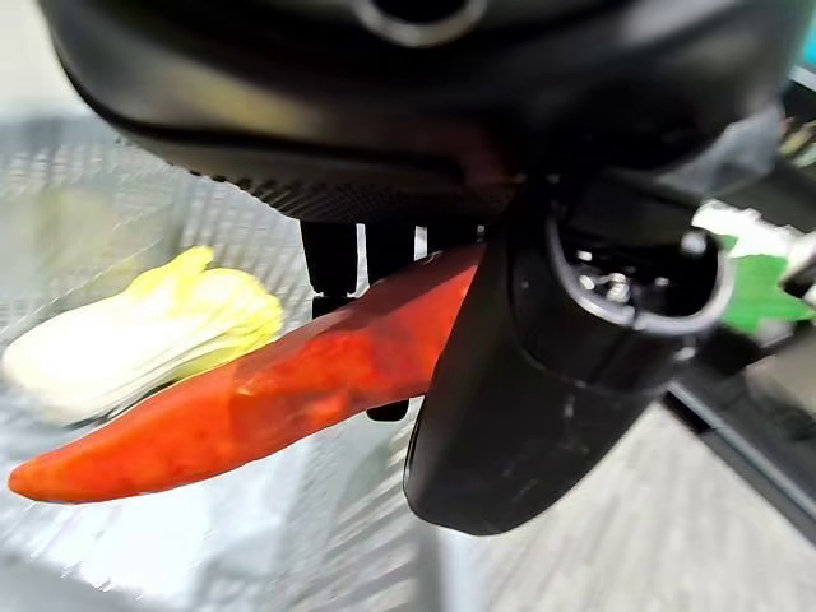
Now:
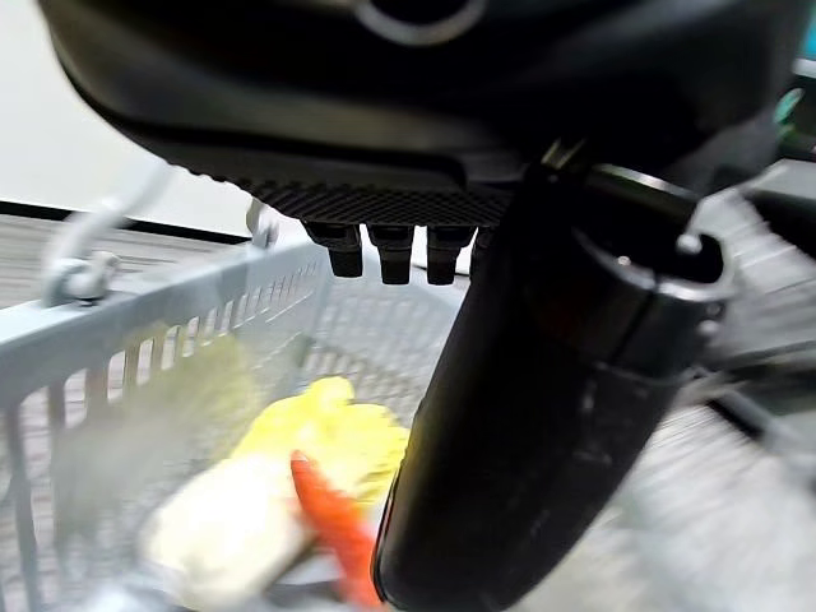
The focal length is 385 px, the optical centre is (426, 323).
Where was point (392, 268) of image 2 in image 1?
moved
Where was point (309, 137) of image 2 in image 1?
on the gripper
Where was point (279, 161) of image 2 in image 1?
on the gripper
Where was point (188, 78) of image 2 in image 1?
on the gripper
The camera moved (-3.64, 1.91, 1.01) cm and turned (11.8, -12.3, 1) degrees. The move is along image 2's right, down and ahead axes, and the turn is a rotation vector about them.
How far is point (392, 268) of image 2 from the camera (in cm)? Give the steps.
In image 1: it moved, so can't triangulate
Depth by eye ≈ 15.3 cm
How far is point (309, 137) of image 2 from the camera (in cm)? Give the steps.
In image 1: it moves with the camera, so can't triangulate
Depth by eye ≈ 5.7 cm
